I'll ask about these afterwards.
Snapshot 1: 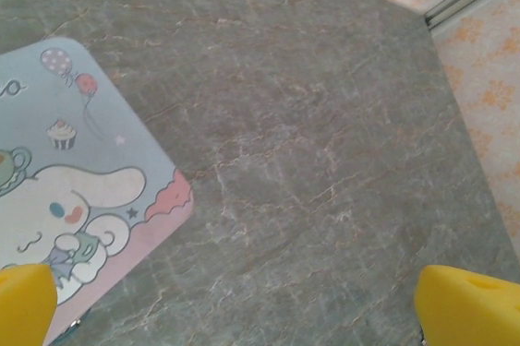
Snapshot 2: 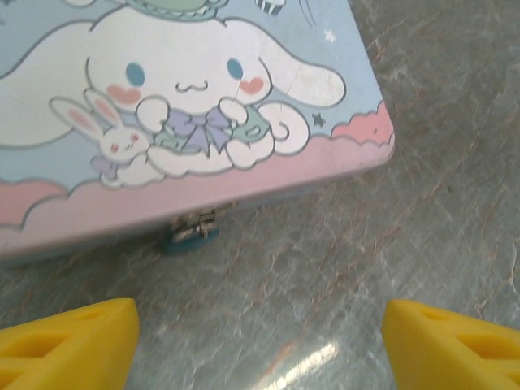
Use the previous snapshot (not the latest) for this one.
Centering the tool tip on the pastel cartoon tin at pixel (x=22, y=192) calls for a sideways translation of 9.9cm to the left.
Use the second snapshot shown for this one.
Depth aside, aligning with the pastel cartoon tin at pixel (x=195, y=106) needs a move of 2.2cm to the left and 5.2cm up.
